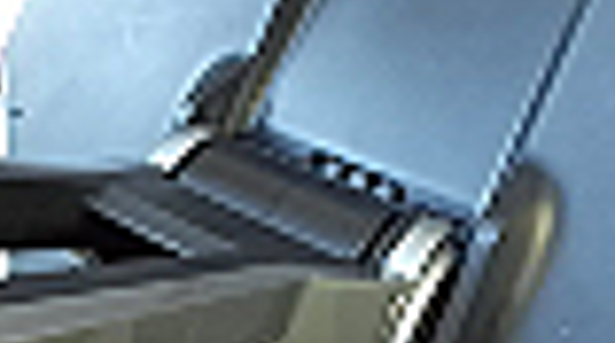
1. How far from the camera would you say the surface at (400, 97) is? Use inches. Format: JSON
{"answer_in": 18.7}
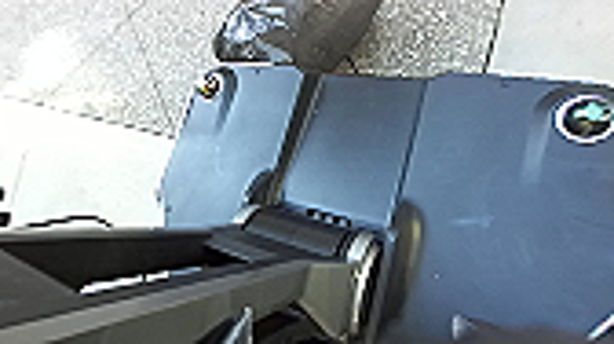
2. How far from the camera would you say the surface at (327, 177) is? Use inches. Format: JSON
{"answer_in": 19.9}
